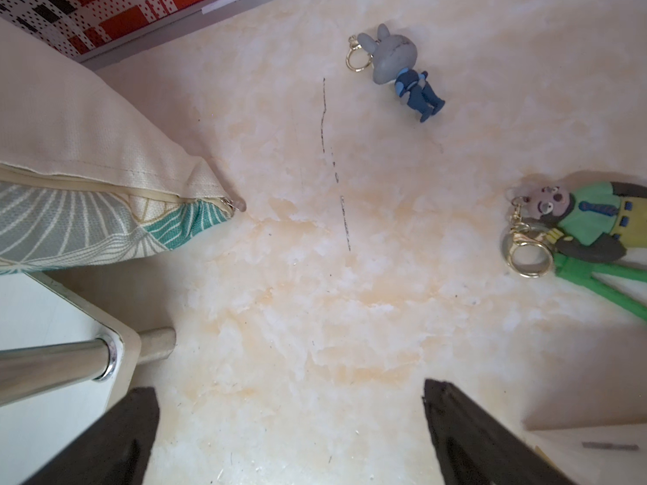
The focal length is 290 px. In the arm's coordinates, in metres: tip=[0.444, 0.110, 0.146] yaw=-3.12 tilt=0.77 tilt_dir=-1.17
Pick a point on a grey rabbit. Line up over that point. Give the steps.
Grey rabbit: pixel (391, 50)
Spot straight below the gripper: (352, 359)
Gap right in the picture ≈ 0.043 m
Gap up in the picture ≈ 0.204 m
Picture right, in the arm's axes = (cos(yaw), sin(yaw)) = (cos(-3.12), sin(-3.12)) = (-1.000, -0.022)
Picture up, in the arm's axes = (-sin(yaw), cos(yaw)) = (0.022, -1.000)
Move = gap right · picture right + gap up · picture up = 0.043 · (-1.000, -0.022) + 0.204 · (0.022, -1.000) = (-0.039, -0.205) m
Goal = tip + move = (0.444, 0.110) + (-0.039, -0.205) = (0.405, -0.095) m
Length of the move = √((-0.039)² + (-0.205)²) = 0.209 m
Lined up already (within 0.02 m)? 0.209 ≥ 0.02, so no
